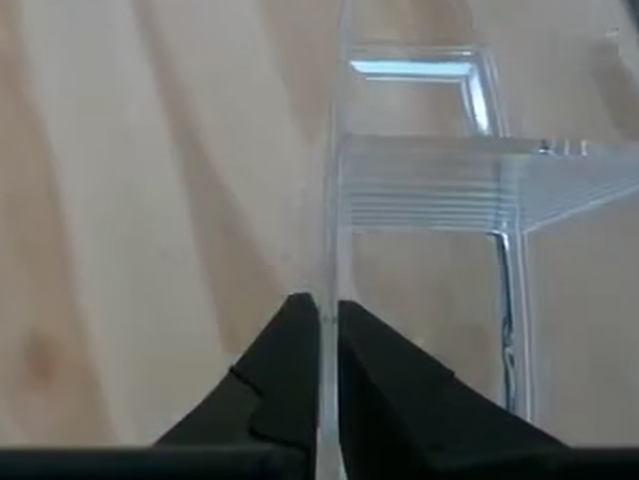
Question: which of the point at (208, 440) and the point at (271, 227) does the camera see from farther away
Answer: Looks like the point at (271, 227).

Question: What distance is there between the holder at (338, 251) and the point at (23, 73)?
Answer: ~13.5 centimetres

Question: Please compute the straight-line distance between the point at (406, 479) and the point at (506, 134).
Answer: About 18.4 centimetres.

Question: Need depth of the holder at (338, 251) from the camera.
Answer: Around 21.3 centimetres.

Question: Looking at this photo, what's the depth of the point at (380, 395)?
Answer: Around 7.3 centimetres.

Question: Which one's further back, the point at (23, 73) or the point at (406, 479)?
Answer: The point at (23, 73).

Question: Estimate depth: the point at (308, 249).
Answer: Roughly 21.4 centimetres from the viewpoint.

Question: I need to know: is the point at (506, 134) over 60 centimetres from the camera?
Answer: no

